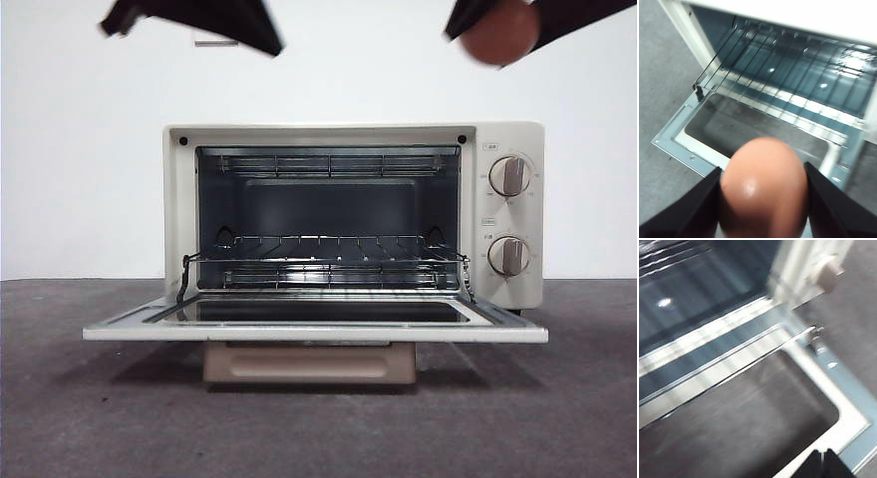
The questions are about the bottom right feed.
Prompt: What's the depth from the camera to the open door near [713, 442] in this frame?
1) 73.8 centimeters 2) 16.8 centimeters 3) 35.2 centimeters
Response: 3) 35.2 centimeters

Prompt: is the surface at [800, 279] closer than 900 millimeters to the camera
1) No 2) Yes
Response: 2) Yes

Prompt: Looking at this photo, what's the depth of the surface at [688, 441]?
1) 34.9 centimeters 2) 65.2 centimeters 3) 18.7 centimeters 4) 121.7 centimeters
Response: 1) 34.9 centimeters

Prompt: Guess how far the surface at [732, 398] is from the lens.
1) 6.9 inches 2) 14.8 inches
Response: 2) 14.8 inches

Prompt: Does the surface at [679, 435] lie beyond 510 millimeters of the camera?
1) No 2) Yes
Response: 1) No

